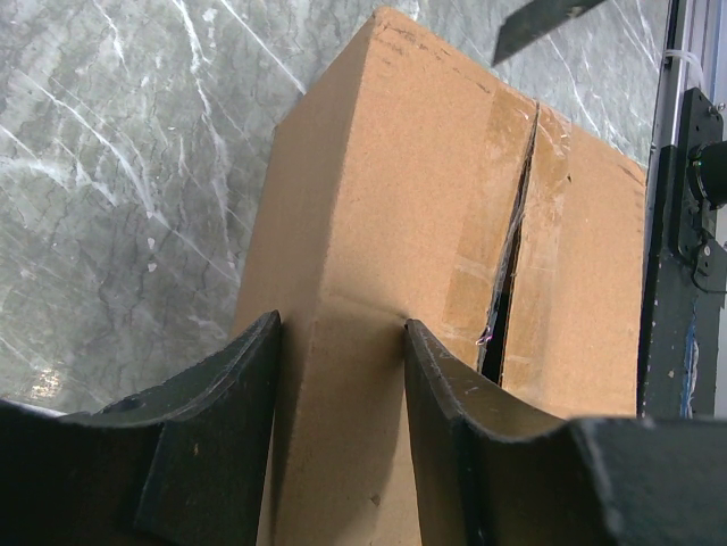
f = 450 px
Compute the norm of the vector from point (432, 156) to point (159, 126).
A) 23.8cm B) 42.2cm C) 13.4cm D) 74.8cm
C
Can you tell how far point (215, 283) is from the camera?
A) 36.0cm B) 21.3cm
B
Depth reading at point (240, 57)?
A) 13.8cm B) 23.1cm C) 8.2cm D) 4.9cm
B
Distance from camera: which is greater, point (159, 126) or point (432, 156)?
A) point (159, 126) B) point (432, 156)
A
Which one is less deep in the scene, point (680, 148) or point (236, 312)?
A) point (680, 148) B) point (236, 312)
B
